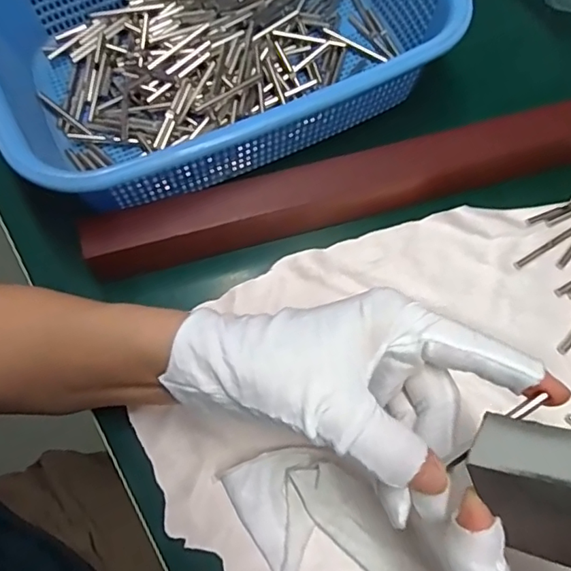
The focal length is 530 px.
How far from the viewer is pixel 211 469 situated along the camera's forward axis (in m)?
0.288

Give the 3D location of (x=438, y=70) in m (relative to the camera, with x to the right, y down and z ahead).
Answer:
(0.138, -0.193, 0.466)

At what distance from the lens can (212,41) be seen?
0.374 metres

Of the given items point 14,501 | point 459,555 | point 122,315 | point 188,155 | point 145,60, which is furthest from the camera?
point 14,501

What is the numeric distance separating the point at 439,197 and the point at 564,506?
0.218 metres

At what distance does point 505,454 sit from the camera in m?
0.178

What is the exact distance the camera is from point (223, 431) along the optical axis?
29.5cm

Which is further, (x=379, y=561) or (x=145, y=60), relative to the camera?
(x=145, y=60)

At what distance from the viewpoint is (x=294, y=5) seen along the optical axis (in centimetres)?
38.7

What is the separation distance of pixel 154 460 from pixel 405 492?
0.143m

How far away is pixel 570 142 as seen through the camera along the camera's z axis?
0.334 m

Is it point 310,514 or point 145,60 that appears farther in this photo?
point 145,60

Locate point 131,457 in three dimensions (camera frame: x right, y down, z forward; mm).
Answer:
(-85, 96, 297)

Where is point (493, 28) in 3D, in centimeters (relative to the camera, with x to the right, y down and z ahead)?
(17.6, -21.7, 43.6)

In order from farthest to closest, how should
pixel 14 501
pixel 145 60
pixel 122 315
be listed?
pixel 14 501
pixel 145 60
pixel 122 315

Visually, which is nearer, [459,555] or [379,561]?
[459,555]

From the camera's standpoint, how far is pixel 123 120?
0.359 metres

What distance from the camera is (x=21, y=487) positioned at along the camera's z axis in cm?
43.3

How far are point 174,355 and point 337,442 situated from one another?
0.078 metres

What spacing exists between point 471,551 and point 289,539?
4.37 inches

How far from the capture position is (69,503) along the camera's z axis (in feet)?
1.363

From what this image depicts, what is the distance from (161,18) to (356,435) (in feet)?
1.096

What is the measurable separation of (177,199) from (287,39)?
0.537ft
